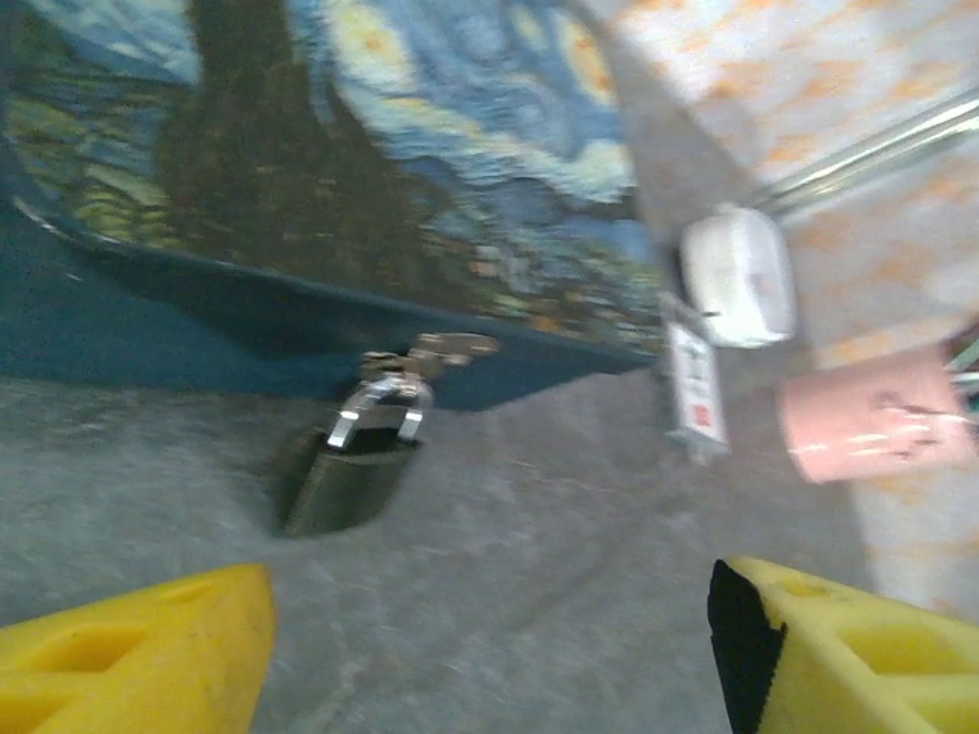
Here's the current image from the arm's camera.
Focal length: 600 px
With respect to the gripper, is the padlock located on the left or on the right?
Left
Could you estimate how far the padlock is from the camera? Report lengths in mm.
Approx. 149 mm
